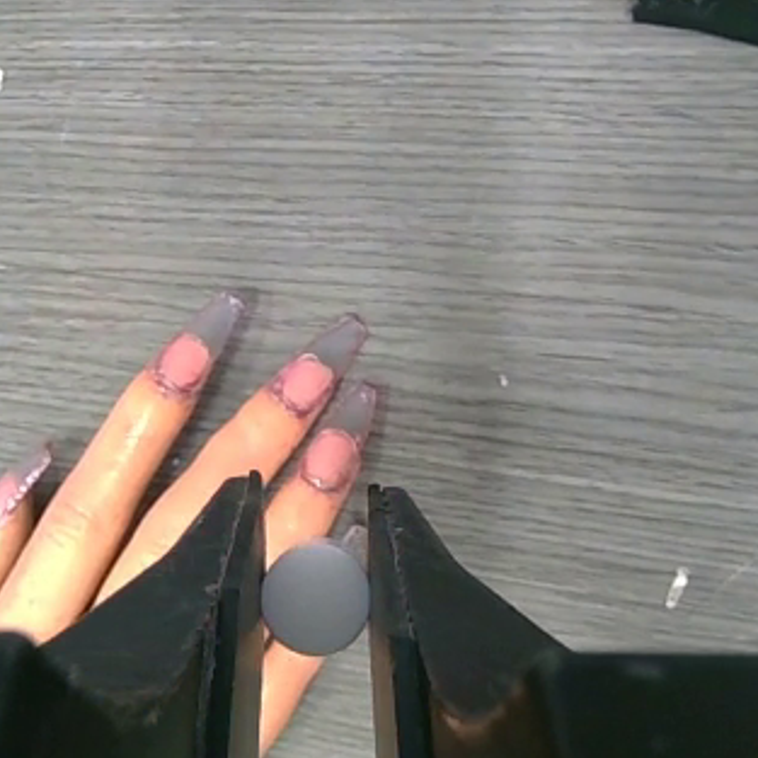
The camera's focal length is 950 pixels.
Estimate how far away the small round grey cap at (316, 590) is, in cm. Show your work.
True size ≈ 1.4 cm
Endpoints: (316, 541), (316, 655)
Size in pixels = 655 - 541 = 114 px
Distance = focal length × true size / size in pixels = 950 × 1.4 / 114 = 11.7 cm
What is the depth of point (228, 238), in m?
0.205
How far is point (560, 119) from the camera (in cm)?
18.5
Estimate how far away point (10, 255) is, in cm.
22.0
